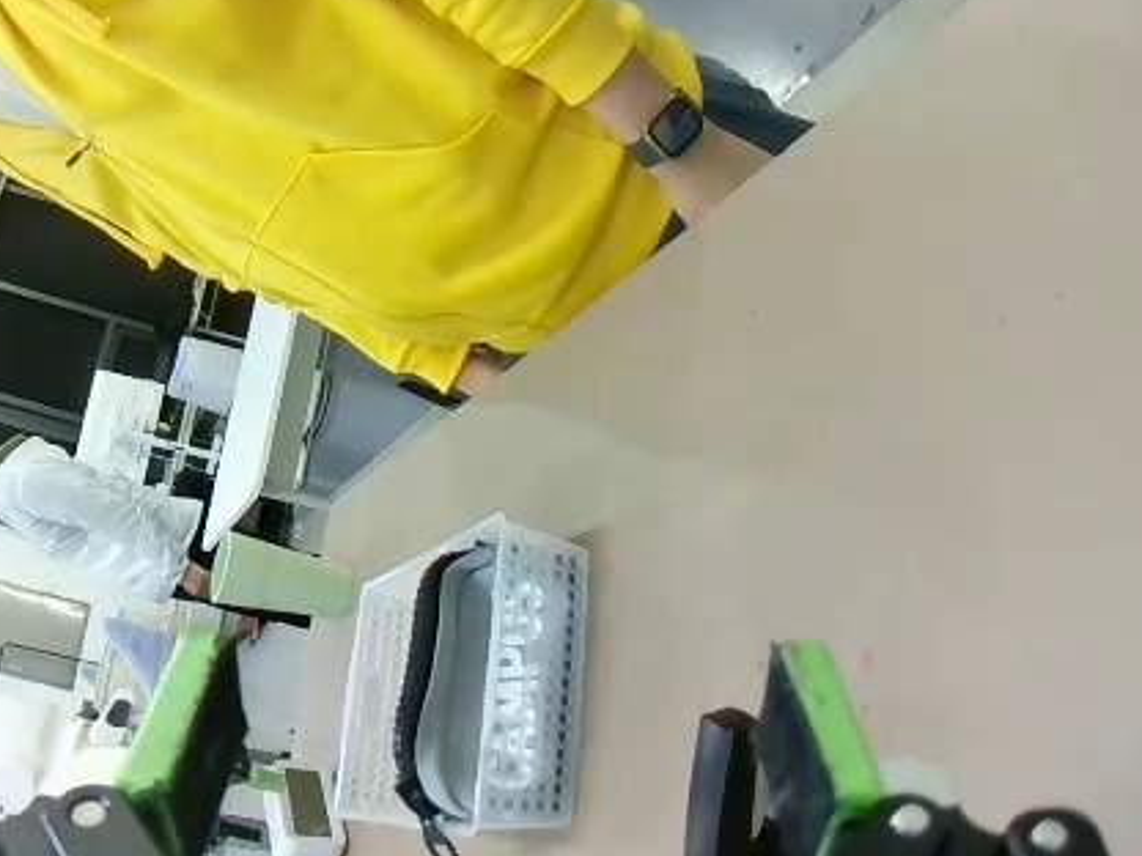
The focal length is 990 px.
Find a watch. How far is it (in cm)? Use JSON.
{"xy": [673, 133], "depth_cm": 67.8}
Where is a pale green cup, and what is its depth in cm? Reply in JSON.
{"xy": [264, 577], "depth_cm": 111.9}
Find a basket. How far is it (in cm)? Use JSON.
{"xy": [533, 687], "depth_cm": 61.3}
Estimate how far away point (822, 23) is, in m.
2.037
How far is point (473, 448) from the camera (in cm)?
92.8
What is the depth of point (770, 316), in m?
0.553
